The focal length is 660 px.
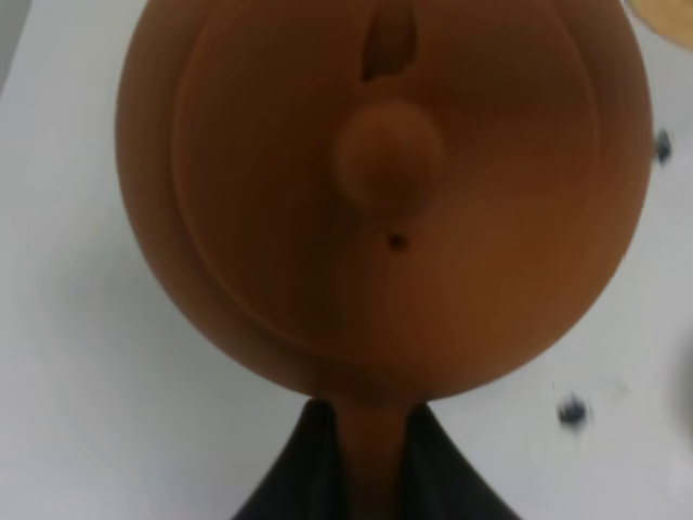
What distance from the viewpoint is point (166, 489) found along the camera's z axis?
10.04 inches

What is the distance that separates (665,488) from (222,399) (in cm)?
15.2

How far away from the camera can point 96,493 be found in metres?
0.27

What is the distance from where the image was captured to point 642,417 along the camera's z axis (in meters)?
0.20

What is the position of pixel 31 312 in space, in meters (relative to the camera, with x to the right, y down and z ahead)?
(-0.135, 0.024, 0.287)

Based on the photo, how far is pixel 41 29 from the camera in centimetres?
30.0

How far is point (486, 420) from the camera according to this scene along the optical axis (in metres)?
0.22

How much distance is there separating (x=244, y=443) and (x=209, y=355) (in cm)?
3.6

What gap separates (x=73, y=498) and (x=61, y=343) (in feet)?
0.21

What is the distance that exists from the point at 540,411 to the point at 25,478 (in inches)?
8.36

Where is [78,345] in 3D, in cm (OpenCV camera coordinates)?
(-11.1, 3.7, 27.7)

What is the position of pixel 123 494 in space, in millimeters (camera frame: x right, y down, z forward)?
(-87, 94, 261)

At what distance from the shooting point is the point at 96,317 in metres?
0.28

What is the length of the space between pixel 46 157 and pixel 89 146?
0.076 ft

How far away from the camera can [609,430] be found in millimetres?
204

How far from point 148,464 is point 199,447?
0.02m

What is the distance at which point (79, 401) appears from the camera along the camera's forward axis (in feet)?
0.90

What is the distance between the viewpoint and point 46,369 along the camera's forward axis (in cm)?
28.1
